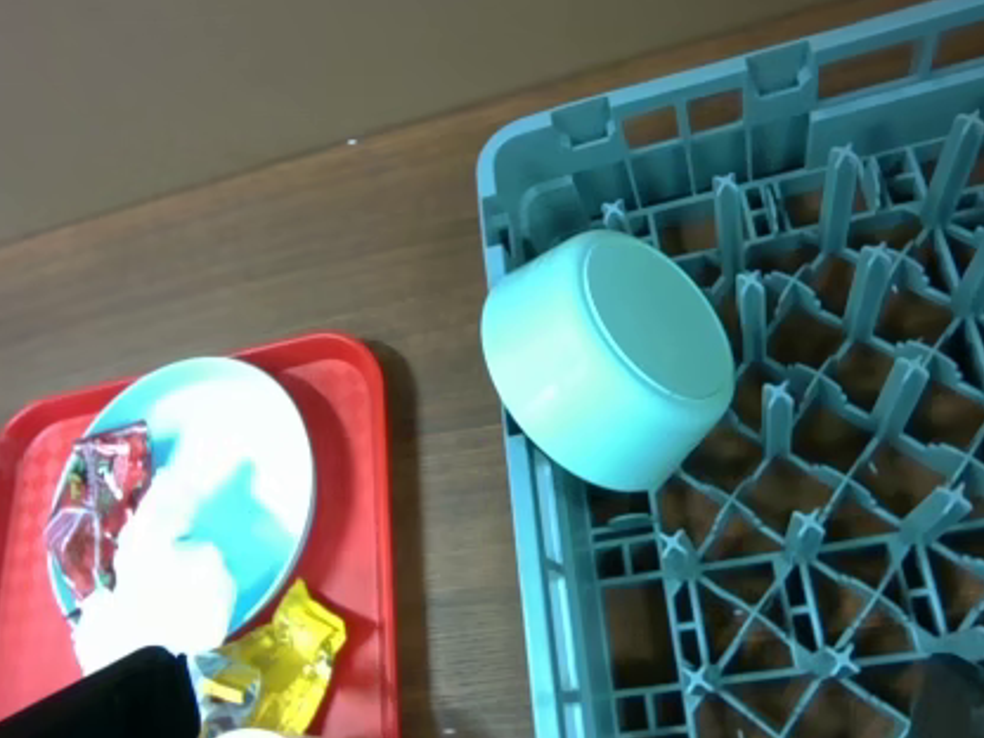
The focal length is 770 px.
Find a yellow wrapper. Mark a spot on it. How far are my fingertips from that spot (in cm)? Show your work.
Where the fingertips would meet: at (544, 689), depth ≈ 9.5 cm
Yellow wrapper: at (294, 644), depth ≈ 41.2 cm
Forward = object depth - fingertip depth = 41.2 - 9.5 = 31.7 cm
Right of the fingertips ≈ -13.5 cm
Down from the fingertips ≈ 9.3 cm
Straight-line distance = √(forward² + right² + down²) = √(31.7² + (-13.5)² + 9.3²) = 35.7 cm
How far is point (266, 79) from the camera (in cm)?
48.9
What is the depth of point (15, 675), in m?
0.470
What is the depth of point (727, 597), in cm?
35.9
